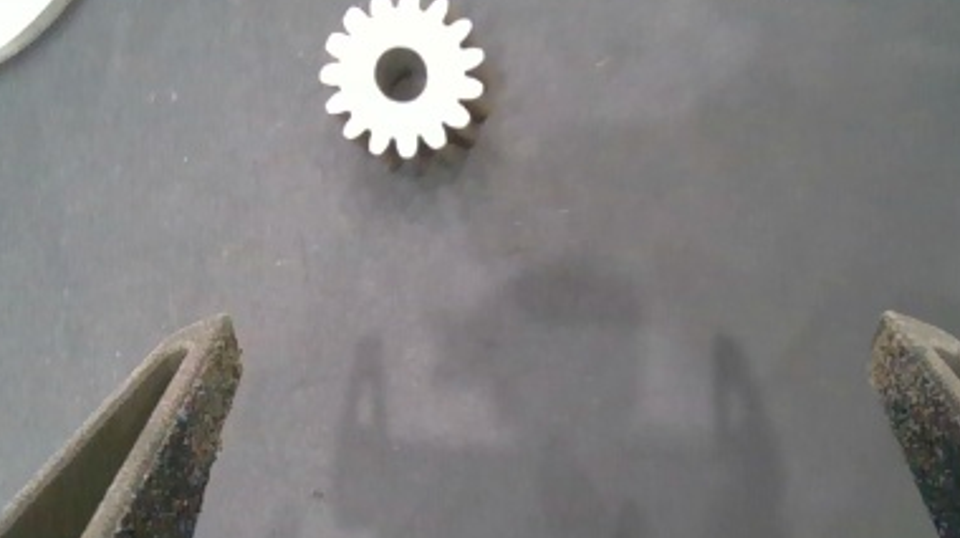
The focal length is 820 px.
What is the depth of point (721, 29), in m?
0.228
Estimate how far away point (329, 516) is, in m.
0.253
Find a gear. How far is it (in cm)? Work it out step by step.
Position in the image: (402, 64)
Edges: (324, 67), (473, 77)
Size in pixels = sqrt((473 - 324)^2 + (77 - 67)^2) = 149 px
Physical size: about 3.9 cm
Depth = focal length * physical size / size in pixels = 820 * 3.9 / 149 = 21.5 cm
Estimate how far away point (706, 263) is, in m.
0.236
